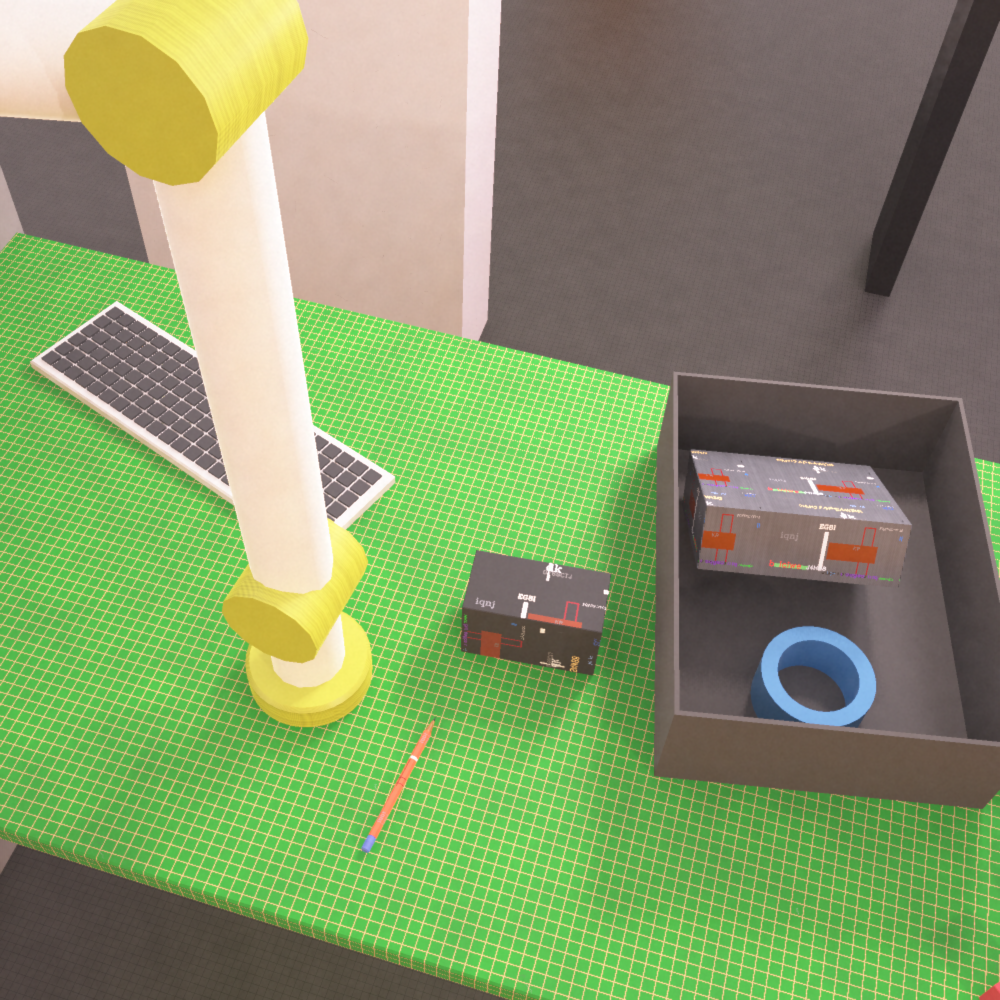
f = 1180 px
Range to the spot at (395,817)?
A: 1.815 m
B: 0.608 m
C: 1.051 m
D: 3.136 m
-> C
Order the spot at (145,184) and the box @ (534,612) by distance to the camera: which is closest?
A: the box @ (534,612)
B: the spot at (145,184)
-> A
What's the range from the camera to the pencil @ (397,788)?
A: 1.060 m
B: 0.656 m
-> A
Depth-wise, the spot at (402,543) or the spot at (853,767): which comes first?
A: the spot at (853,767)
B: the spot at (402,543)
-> A
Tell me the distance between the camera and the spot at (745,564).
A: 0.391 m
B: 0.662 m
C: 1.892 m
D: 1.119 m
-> D
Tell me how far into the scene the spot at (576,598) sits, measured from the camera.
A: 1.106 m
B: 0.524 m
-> A
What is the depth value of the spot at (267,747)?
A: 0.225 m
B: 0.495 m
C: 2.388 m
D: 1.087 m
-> D
